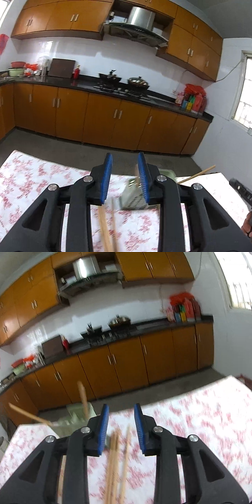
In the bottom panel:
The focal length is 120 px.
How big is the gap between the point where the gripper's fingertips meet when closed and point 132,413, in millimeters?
323

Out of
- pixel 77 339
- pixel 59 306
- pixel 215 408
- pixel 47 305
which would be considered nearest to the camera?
pixel 215 408

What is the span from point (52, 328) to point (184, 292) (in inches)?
92.12

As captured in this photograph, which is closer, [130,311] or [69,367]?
[69,367]

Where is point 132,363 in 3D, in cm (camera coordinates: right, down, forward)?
(7.7, -18.3, 144.7)

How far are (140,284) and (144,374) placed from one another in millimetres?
1410

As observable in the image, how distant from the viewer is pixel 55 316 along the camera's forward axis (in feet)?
5.07

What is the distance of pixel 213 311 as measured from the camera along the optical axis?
115.2 centimetres

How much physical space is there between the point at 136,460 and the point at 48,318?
7.337 feet

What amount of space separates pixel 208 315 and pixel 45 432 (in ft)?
7.14

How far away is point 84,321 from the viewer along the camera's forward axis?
5.428 ft

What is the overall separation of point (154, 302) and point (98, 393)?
167.2cm

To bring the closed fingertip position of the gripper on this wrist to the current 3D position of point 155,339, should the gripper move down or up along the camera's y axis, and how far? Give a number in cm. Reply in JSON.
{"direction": "up", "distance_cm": 48.9}

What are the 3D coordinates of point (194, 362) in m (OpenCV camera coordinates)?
(0.993, -0.229, 1.522)

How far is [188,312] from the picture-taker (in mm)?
1391

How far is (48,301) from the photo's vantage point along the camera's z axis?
3.675ft

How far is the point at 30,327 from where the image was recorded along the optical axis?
1.53 metres

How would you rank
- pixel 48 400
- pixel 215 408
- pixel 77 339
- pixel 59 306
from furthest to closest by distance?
pixel 77 339 > pixel 48 400 > pixel 59 306 > pixel 215 408

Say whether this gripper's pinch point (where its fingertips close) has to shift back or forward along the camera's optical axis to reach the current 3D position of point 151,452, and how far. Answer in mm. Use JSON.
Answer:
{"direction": "back", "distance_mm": 61}

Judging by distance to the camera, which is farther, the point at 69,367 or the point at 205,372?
the point at 205,372

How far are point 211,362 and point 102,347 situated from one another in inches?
66.25

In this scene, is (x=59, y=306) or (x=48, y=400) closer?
(x=59, y=306)

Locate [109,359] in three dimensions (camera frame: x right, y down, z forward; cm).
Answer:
(-19.6, -22.5, 139.5)

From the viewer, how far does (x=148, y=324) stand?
1.76 m

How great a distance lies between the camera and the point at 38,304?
109.9 centimetres

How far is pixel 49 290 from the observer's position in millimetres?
1043

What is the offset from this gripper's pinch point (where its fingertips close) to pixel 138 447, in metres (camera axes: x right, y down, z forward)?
(0.042, 0.163, 0.174)
